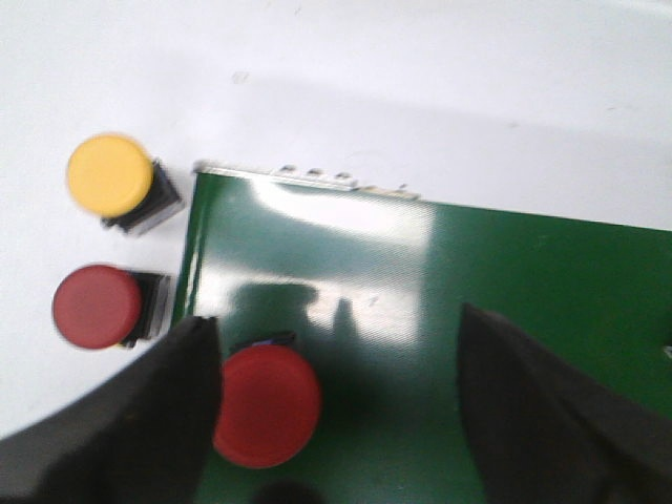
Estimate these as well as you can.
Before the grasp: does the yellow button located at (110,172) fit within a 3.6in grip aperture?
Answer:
Yes
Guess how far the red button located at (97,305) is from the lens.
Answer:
9.2in
